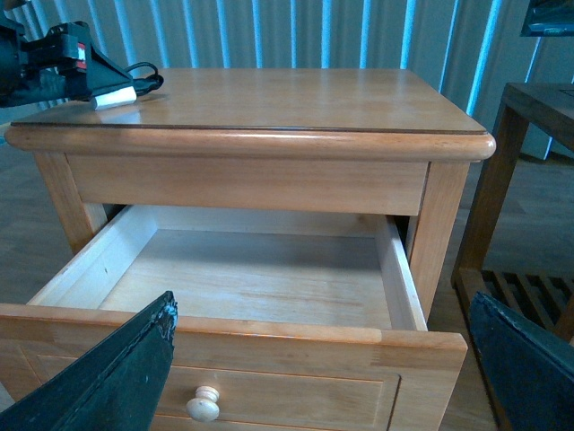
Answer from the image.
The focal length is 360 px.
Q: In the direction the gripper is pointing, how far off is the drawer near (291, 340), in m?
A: 0.092 meters
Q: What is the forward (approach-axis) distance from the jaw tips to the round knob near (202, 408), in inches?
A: 3.2 inches
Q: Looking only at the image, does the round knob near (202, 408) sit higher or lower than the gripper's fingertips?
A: lower
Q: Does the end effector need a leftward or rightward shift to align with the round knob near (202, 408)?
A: left
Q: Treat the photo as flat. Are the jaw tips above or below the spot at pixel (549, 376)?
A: above
